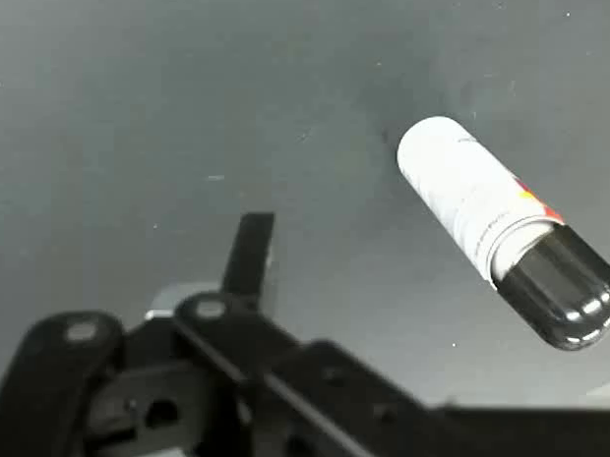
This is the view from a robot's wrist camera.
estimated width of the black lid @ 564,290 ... 5.4 cm
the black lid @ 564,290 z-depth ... 36.1 cm
